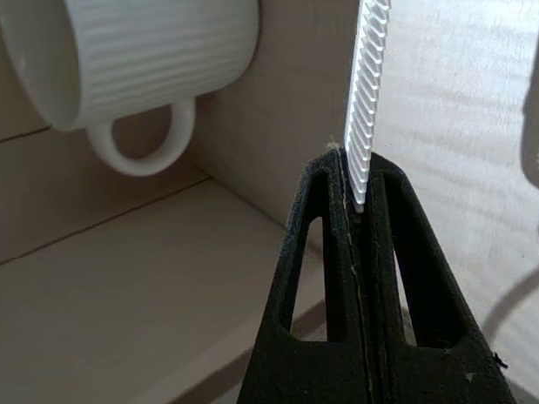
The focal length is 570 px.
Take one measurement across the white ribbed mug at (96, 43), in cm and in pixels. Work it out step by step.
Actual size: about 12.2 cm
Opposite edges: (7, 47), (256, 38)
Size in the image = sqrt((256 - 7)^2 + (47 - 38)^2) = 249 px
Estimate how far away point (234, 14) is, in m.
0.269
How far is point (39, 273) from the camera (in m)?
0.283
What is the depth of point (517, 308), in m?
0.229
